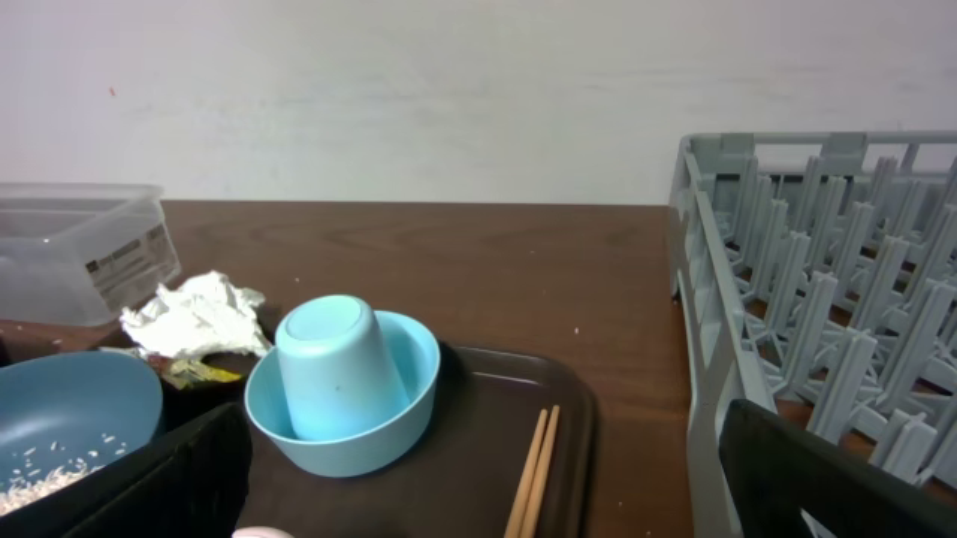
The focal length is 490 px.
How far ahead of the fingertips, along the gripper's axis, is the black tray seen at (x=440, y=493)?
A: 124mm
B: 60mm
C: 86mm
A
Could you tell me the side and height adjustment to line the gripper up with the black tray?
A: left 20mm, up 160mm
B: left 20mm, down 160mm
B
If you want to line up with the dark-blue bowl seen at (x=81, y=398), is it a left or a right move?
A: right
B: left
B
For the pale blue-white cup, what's the left/right correction for the gripper?
A: left 72mm
B: right 72mm
A
